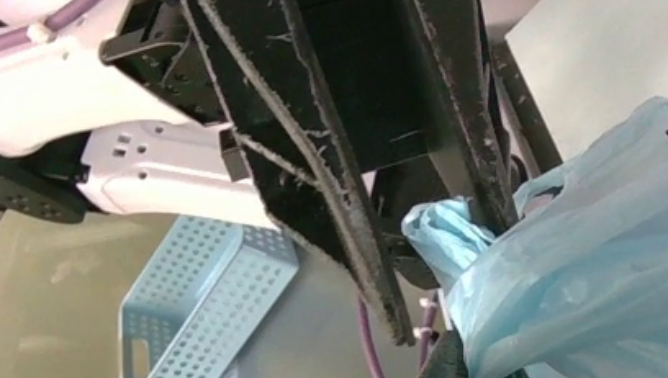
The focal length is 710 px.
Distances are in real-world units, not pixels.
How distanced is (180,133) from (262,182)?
0.32 m

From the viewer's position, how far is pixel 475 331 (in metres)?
0.13

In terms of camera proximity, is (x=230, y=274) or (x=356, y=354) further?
(x=230, y=274)

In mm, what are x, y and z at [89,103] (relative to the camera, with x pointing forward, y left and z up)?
(402, 123, 42)

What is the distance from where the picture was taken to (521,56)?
26.32 inches

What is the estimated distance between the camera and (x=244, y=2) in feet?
0.52

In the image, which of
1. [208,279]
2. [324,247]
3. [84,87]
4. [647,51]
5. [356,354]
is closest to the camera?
[324,247]

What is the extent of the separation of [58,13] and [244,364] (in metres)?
0.58

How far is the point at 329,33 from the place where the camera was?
187 millimetres

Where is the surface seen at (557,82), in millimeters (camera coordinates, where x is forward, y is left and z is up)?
(606, -197, 94)

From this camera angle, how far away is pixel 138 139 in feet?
1.68

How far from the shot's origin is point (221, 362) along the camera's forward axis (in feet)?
2.90

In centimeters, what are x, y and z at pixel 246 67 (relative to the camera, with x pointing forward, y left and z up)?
(15.9, 1.7, 2.5)

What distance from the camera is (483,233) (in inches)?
5.94

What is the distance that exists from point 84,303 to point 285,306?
31.54 inches

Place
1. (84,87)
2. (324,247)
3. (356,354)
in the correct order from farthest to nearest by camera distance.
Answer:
(356,354) → (84,87) → (324,247)

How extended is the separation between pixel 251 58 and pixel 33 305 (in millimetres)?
1458

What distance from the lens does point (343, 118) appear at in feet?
0.64

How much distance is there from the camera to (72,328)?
4.950ft

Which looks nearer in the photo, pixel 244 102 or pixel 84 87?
pixel 244 102

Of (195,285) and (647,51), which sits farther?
(195,285)

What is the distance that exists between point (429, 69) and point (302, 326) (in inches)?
26.40

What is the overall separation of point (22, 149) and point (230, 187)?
121 millimetres
